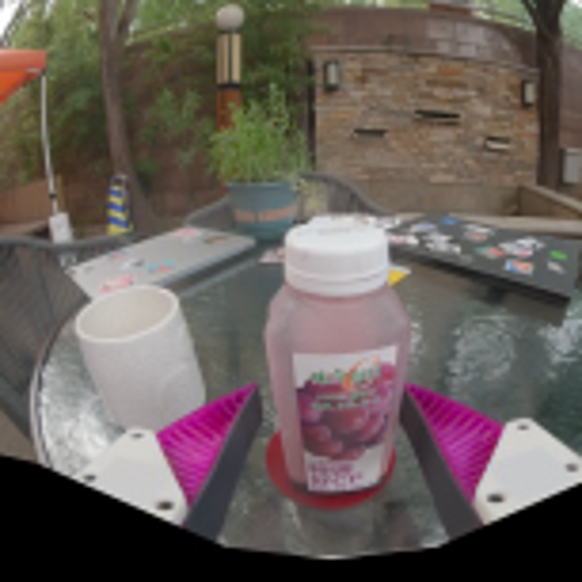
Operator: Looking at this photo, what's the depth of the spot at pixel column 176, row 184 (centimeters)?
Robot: around 303.1 cm
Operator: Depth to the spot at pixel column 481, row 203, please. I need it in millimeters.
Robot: around 3053 mm
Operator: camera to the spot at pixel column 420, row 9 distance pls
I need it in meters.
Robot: around 2.208 m
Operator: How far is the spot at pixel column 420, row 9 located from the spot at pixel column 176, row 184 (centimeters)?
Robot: around 306.0 cm
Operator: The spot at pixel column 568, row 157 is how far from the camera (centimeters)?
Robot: around 258.5 cm
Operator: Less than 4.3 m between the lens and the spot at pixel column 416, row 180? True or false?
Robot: true
